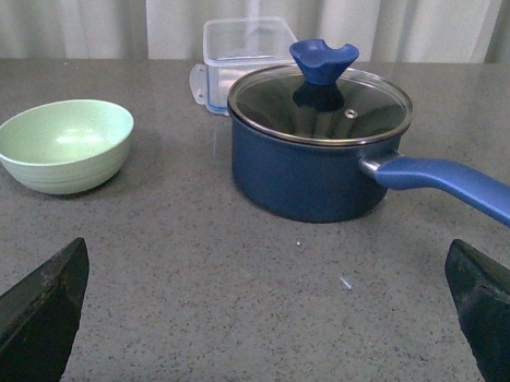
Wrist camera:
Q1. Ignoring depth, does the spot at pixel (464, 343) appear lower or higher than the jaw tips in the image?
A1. Lower.

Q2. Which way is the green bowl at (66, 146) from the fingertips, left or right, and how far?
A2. Left 185 mm.

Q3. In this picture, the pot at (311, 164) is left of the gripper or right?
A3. Right.

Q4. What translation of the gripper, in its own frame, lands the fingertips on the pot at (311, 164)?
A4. Right 64 mm / down 117 mm / forward 228 mm.

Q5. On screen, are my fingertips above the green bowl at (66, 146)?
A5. Nope.

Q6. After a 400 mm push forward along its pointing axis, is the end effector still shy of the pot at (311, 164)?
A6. Nope.

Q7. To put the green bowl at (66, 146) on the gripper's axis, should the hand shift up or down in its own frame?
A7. Down.

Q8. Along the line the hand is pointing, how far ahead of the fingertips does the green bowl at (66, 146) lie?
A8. 348 mm.

